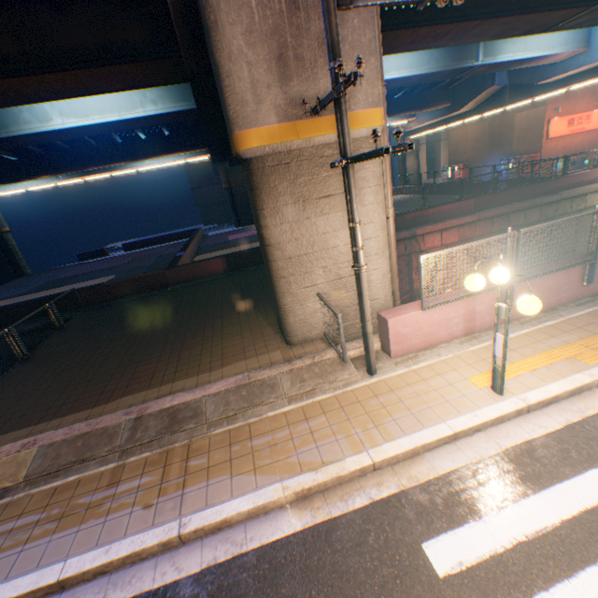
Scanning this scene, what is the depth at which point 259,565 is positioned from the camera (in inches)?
144

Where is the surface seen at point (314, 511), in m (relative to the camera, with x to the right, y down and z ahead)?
(0.21, 2.93, 4.12)

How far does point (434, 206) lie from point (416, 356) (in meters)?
14.0

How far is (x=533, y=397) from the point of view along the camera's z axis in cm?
497

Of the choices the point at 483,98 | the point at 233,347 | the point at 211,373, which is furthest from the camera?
the point at 483,98

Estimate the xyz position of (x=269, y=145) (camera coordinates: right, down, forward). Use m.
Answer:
(-0.59, -3.08, 5.99)

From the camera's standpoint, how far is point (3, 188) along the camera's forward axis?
2584cm

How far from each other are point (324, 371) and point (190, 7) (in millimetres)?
7904

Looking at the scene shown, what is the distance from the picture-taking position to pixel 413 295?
18.9 meters

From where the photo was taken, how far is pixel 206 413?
5.96 meters

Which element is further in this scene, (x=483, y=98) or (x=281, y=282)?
(x=483, y=98)

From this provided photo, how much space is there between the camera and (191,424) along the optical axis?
228 inches

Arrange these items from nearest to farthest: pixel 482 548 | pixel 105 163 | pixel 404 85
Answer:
pixel 482 548
pixel 404 85
pixel 105 163

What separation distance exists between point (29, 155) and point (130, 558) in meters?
27.9

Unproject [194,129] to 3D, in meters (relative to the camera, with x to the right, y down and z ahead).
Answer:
(-8.09, -13.17, 23.22)

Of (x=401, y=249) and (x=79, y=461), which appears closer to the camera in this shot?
(x=79, y=461)

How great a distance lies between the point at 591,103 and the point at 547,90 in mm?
11225

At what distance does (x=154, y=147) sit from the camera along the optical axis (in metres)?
23.0

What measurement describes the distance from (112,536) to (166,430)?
180 centimetres

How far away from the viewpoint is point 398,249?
17.6 m

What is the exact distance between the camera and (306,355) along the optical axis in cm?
700

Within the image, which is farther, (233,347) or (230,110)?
(233,347)

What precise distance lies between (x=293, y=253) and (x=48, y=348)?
9.99 metres
